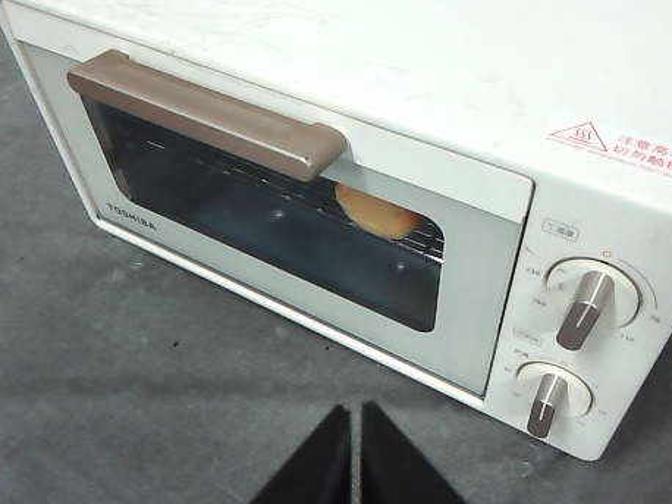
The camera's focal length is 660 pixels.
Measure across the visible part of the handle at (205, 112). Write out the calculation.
Real span ≈ 2.3 cm
Edges: (197, 139), (213, 91)
Apparent span = √((213 - 197)² + (139 - 91)²) = 51 px
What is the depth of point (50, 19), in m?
0.333
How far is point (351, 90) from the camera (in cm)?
26.5
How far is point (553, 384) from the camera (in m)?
0.306
